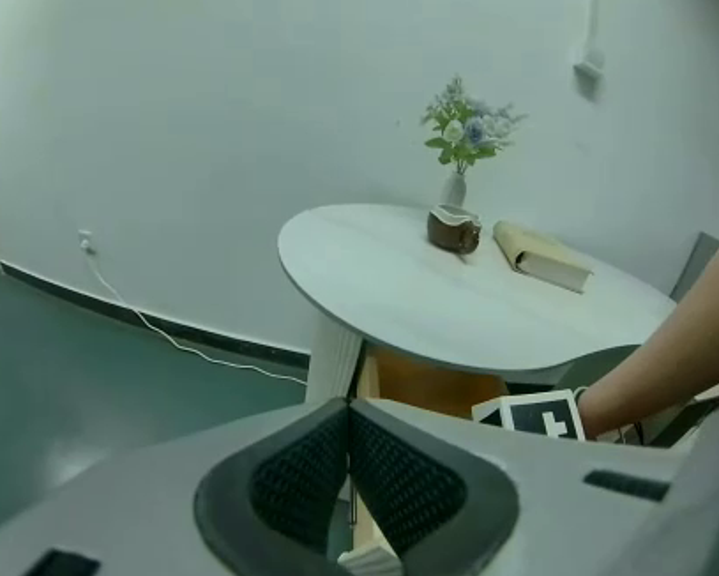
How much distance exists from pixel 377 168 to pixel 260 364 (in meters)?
0.873

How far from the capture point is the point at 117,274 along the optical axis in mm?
890

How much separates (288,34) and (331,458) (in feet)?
2.870

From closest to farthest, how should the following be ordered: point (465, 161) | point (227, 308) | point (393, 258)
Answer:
point (393, 258), point (465, 161), point (227, 308)

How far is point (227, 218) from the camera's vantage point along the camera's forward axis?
2.562ft

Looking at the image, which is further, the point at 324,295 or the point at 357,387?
the point at 357,387

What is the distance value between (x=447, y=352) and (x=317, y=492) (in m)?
0.189

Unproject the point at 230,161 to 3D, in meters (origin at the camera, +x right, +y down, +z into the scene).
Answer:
(-0.384, -0.379, 0.695)

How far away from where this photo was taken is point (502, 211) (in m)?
0.755

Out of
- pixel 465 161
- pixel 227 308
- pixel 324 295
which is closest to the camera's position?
pixel 324 295

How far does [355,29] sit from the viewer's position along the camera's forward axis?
52.2 cm

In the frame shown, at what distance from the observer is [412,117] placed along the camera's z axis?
0.638 meters

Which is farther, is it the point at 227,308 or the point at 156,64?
the point at 227,308

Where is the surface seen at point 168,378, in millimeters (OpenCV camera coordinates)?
(-732, 365, 867)

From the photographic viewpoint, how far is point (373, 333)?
0.810 feet

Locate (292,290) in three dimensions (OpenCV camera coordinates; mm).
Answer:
(-233, 10, 906)

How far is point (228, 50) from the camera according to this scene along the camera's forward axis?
21.05 inches

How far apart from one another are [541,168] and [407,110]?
446mm

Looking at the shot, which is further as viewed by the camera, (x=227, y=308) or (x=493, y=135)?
(x=227, y=308)

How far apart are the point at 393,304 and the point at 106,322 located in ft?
4.673

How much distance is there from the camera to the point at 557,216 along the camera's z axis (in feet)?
2.468

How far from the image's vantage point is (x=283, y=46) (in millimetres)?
540

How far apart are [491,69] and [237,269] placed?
1.008 m
